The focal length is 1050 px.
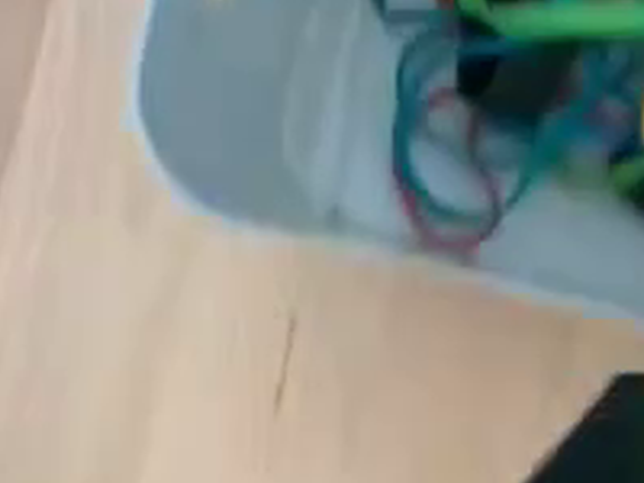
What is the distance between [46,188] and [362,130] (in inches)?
2.94

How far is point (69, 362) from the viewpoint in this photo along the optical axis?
0.258m

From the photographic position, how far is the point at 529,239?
24.0 centimetres

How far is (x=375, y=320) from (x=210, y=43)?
80 millimetres

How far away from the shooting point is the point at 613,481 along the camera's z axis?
0.247 feet

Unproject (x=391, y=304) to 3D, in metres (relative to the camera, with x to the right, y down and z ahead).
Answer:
(0.017, 0.015, 0.248)

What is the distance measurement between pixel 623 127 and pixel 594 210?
23 millimetres

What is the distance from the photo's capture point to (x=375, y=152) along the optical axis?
24.6cm

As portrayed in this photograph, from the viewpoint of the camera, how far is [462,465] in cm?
24.5

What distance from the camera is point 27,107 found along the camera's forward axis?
26.2cm

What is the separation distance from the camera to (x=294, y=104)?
24.9 centimetres

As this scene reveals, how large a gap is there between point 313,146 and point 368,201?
1.8cm

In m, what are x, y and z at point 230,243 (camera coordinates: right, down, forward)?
(-0.020, 0.000, 0.254)

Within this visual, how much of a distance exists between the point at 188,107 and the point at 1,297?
0.093m

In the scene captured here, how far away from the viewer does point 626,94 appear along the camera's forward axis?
0.219 metres

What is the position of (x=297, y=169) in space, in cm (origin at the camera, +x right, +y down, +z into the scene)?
(-0.4, -1.7, 24.8)

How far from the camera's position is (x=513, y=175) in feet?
0.791

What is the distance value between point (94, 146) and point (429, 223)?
0.264ft
